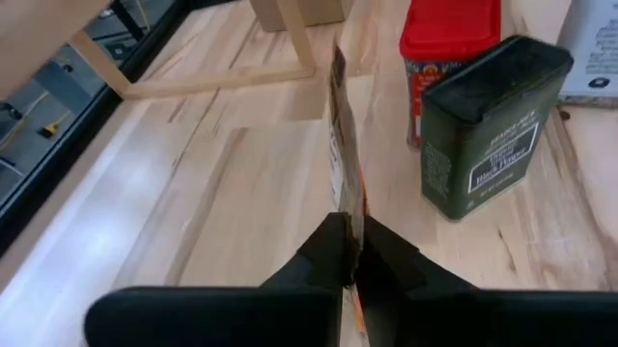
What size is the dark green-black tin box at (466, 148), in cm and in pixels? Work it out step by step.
Real size ≈ 9.8 cm
Endpoints: (440, 210), (516, 35)
Size in the image = √((516 − 440)² + (210 − 35)²) = 191 px
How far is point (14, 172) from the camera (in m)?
2.188
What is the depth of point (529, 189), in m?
0.187
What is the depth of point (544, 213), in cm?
17.7
